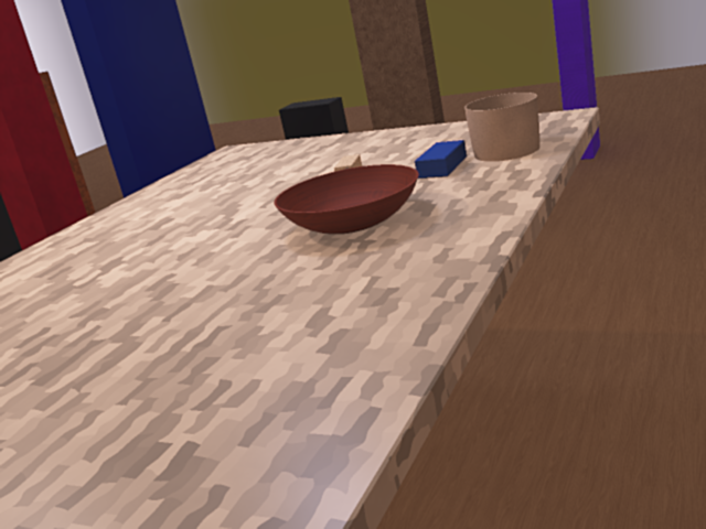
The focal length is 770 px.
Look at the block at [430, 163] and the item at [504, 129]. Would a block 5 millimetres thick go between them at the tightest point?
yes
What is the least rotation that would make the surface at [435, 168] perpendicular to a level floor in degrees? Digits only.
0
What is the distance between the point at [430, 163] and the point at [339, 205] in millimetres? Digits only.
152
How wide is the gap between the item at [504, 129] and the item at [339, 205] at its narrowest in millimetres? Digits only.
160
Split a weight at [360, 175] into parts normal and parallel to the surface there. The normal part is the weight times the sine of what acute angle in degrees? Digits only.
30
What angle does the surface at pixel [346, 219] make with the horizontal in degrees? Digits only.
53
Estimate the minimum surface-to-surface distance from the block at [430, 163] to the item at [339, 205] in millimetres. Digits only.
79
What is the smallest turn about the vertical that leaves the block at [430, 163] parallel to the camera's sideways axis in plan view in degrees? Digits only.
65
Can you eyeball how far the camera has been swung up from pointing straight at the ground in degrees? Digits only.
69
